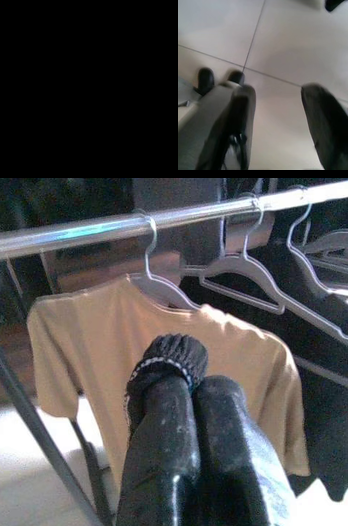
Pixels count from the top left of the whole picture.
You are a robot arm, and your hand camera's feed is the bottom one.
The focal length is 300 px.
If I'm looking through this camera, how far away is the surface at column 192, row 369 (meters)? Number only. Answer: 0.083
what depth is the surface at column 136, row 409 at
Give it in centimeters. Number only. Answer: 8.8
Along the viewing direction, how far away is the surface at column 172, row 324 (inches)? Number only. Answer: 15.4
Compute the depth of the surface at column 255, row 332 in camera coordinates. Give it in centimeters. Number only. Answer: 37.6
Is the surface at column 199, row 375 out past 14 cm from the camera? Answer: nope
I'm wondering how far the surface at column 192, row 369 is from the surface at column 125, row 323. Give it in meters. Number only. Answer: 0.346
